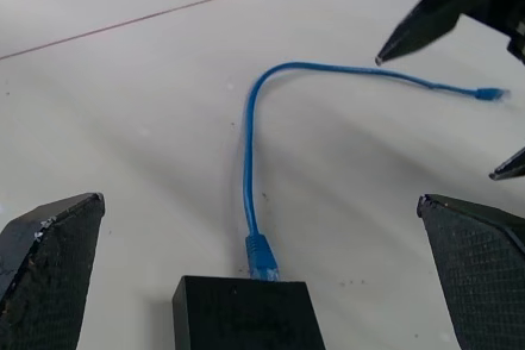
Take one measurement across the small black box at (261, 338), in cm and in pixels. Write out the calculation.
Real size ≈ 5.3 cm
Edges: (175, 340), (320, 337)
Size in the image = sqrt((320 - 175)^2 + (340 - 337)^2) = 145 px
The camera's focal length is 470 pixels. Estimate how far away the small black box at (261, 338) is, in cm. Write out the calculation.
Depth = focal length * real size / size in the image = 470 * 5.3 / 145 = 17.2 cm
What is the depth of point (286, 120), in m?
0.295
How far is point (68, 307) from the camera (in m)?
0.080
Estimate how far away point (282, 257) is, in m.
0.210
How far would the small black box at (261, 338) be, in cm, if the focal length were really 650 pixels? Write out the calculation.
Depth = focal length * real size / size in the image = 650 * 5.3 / 145 = 23.8 cm
